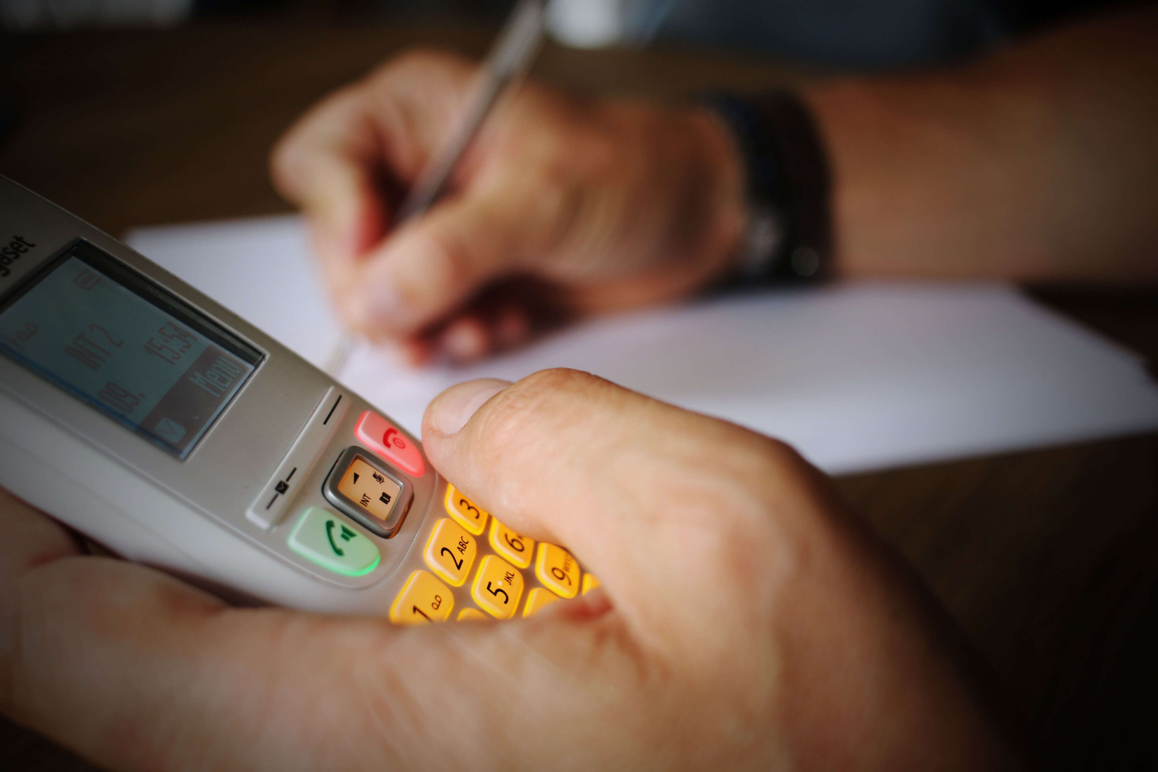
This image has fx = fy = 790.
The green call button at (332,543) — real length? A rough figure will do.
13 mm
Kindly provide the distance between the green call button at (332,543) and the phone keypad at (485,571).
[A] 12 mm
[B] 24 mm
B
